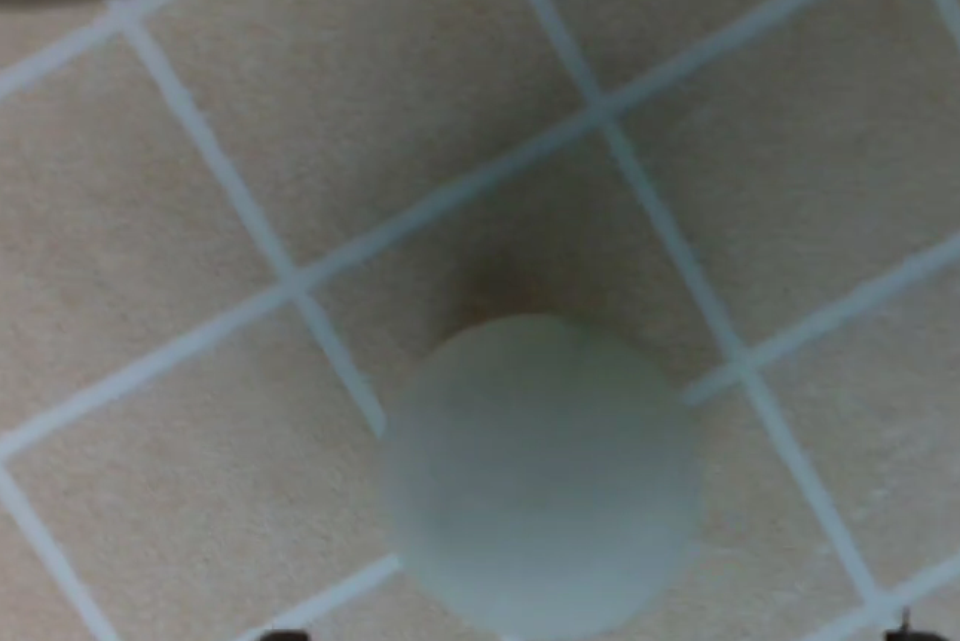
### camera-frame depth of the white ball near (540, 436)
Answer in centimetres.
16.1cm

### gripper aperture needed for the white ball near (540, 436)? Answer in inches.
1.6in

